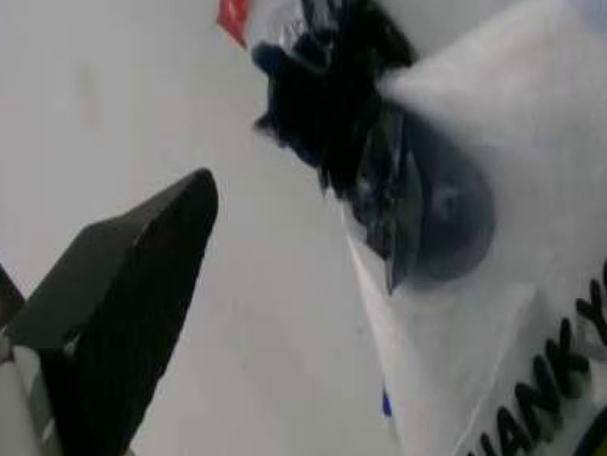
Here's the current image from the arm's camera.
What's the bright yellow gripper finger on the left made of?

It's black, not yellow; material unclear.

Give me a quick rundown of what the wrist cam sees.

A dark gripper finger comes in from the lower left over a pale surface. On the right there's a white plastic bag with lettering on it, and a crumpled dark, shiny plastic-looking item lies against it. A bit of something red shows at the top edge.

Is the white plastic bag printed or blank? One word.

Printed

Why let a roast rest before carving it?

Resting lets the juices settle back into the meat so less runs out when you cut it.

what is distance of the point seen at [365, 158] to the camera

23.1 centimeters

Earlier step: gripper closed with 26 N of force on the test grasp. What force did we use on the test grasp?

The test grasp used 26 N.

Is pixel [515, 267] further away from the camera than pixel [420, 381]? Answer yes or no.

no

